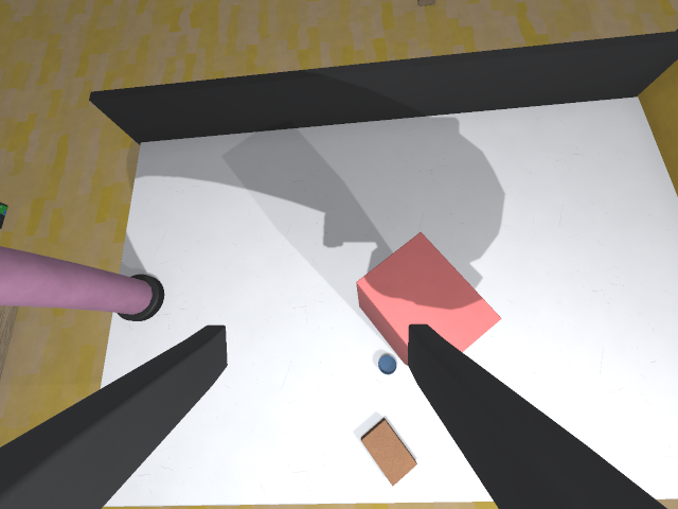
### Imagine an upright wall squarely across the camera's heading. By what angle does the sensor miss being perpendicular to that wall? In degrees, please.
17

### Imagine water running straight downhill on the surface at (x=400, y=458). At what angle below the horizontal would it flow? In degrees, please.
0

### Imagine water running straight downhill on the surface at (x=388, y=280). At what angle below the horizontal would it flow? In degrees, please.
0

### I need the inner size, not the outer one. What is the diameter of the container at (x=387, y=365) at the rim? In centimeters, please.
2.9

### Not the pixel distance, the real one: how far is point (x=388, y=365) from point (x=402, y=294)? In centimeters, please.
24.4

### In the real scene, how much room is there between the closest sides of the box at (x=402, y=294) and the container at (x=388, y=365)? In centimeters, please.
0.9

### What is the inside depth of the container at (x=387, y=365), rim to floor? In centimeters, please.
1.1

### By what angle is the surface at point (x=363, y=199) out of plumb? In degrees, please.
90

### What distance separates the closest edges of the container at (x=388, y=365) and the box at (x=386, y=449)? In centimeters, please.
6.8

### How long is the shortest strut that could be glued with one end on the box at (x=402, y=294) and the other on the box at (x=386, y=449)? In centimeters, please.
9.2

